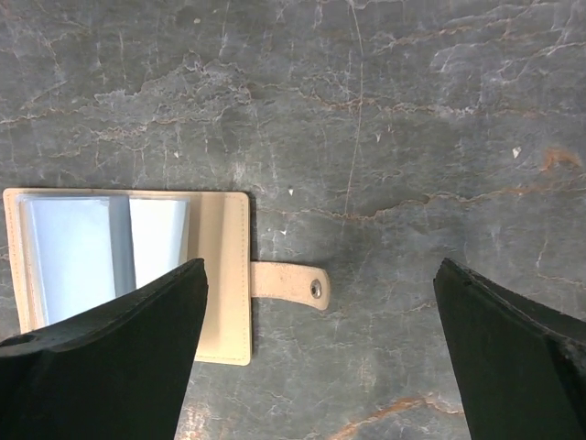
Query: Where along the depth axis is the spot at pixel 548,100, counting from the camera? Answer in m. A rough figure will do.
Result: 0.19 metres
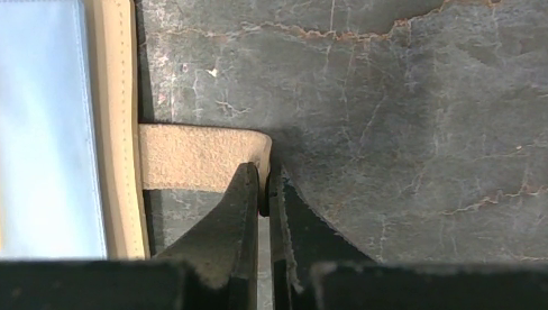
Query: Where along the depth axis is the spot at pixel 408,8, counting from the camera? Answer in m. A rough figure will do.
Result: 0.13 metres
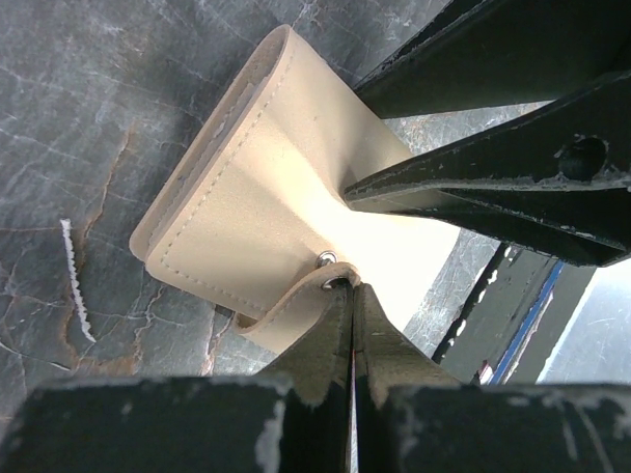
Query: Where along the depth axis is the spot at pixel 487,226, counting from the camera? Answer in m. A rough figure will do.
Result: 0.13 metres
